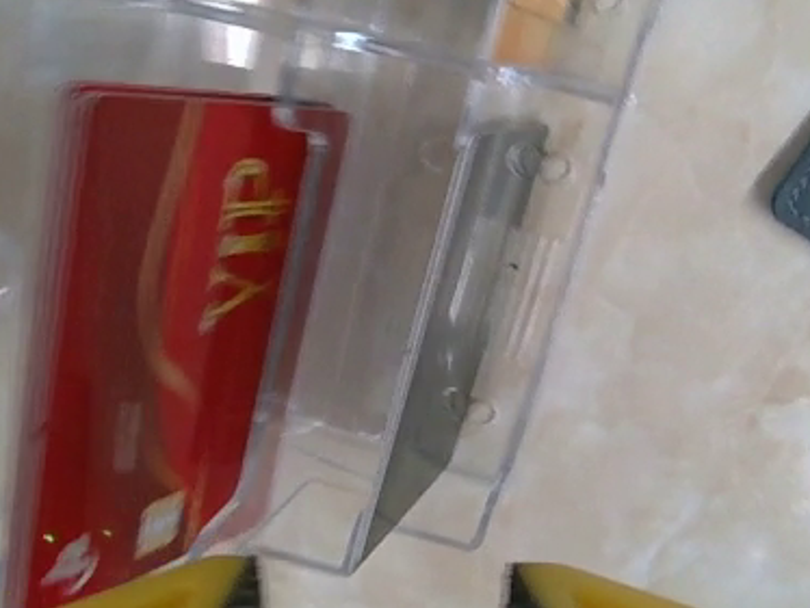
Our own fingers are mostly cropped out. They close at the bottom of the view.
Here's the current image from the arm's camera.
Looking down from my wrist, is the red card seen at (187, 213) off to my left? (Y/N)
Y
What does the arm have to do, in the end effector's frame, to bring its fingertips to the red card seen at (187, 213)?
left 2.9 cm, up 2.7 cm and forward 4.8 cm
